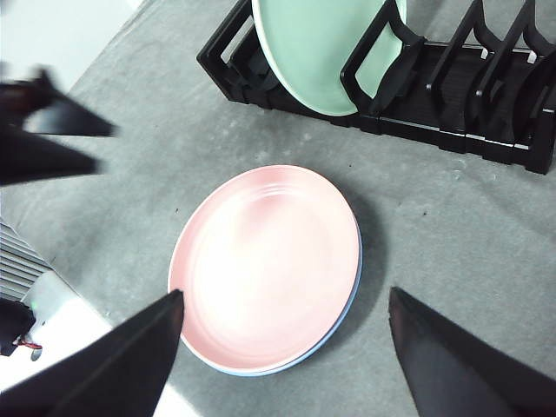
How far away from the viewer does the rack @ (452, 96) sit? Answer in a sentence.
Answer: The z-distance from the camera to the rack @ (452, 96) is 37.7 centimetres.
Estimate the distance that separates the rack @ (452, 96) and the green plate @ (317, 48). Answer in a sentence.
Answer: Between the rack @ (452, 96) and the green plate @ (317, 48), the distance is 13.9 centimetres.
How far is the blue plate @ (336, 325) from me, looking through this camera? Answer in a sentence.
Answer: The blue plate @ (336, 325) lies at roughly 31.5 centimetres from the camera.
